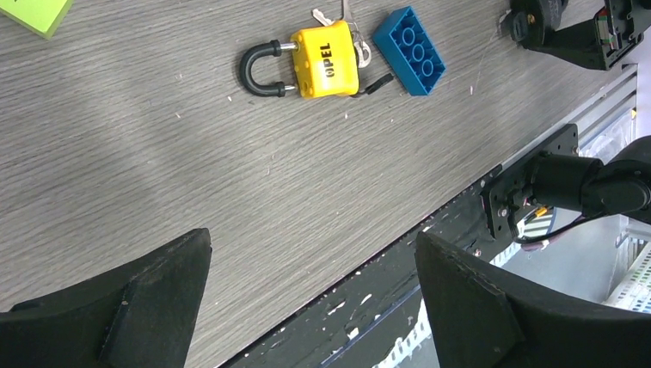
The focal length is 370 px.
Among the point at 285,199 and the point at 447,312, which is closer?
the point at 447,312

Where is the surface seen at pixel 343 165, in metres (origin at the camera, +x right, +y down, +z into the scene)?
(0.014, -0.015, 0.300)

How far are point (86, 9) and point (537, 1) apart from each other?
395 mm

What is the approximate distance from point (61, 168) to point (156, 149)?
4.9 cm

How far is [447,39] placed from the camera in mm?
343

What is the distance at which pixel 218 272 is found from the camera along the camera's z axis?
0.26 metres

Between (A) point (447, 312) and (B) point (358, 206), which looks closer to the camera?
(A) point (447, 312)

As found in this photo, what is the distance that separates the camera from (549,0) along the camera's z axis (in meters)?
0.38

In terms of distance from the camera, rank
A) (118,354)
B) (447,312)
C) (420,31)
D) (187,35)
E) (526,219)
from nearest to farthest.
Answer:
(118,354), (447,312), (187,35), (420,31), (526,219)

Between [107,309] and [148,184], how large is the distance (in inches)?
6.29

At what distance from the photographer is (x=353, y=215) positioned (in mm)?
314

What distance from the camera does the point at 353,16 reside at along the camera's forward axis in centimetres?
28.1

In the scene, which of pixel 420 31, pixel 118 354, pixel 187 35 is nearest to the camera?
pixel 118 354

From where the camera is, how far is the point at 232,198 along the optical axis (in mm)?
251

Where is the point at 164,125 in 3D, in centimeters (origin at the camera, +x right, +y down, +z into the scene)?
(-9.6, -3.5, 22.0)

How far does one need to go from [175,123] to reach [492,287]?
19.8 centimetres

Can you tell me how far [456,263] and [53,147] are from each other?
203 millimetres

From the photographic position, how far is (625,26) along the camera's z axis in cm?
32.5

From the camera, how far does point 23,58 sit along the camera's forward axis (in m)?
0.18

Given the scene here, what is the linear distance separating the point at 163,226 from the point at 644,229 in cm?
80.3

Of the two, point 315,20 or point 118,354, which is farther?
point 315,20

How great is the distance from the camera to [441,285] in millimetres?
116

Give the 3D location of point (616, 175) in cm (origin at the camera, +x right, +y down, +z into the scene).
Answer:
(28.5, -0.8, 36.7)
